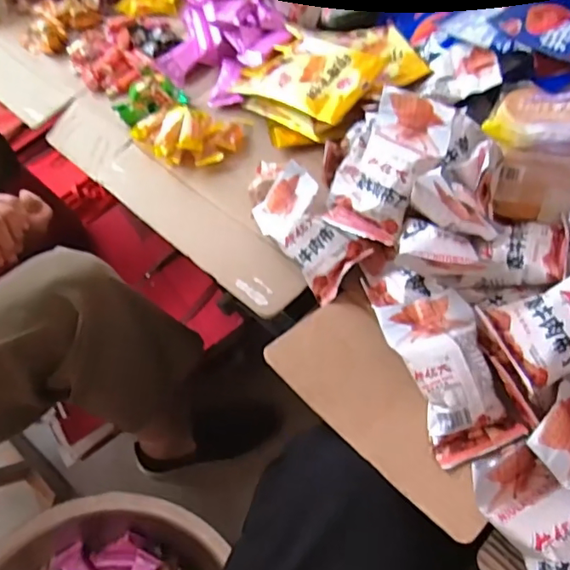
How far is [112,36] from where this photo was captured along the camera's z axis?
0.814 meters

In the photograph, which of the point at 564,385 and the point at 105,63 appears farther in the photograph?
the point at 105,63

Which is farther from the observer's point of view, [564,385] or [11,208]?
[11,208]

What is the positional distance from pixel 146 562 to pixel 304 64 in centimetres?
71.6

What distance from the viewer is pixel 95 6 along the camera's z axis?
2.819ft

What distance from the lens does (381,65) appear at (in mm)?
584

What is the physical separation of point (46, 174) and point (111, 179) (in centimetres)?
66.2

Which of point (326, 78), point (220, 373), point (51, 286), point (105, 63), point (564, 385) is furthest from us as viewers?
point (220, 373)

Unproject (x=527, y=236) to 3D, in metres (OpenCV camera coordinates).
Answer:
(0.210, -0.042, 0.465)

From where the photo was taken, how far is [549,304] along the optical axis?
1.345 feet

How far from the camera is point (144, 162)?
0.674m

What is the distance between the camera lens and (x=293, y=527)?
0.394m

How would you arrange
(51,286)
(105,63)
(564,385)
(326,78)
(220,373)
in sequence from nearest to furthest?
(564,385), (51,286), (326,78), (105,63), (220,373)

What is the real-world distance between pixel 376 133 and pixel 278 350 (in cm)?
22.7

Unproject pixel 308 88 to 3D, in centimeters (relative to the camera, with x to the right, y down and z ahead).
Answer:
(2.6, -22.2, 60.6)

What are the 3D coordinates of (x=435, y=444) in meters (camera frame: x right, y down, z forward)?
(0.119, 0.126, 0.424)

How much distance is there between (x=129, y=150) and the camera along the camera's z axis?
0.689 meters

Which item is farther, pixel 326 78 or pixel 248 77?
pixel 248 77

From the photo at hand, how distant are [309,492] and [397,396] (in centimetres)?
11.5

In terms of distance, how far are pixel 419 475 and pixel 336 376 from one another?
108 millimetres

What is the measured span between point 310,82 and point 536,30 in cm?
24.1

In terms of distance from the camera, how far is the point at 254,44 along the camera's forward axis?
0.722 metres

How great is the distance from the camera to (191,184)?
0.642 metres
